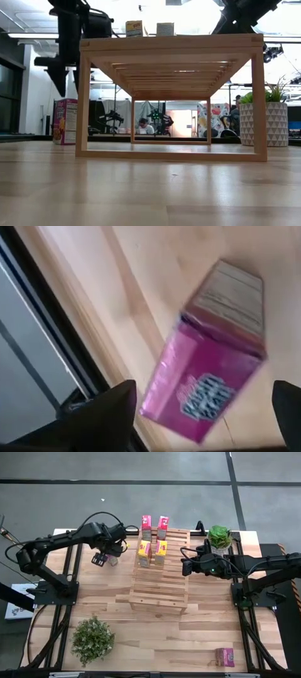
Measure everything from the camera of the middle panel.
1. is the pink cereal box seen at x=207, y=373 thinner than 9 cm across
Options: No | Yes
Yes
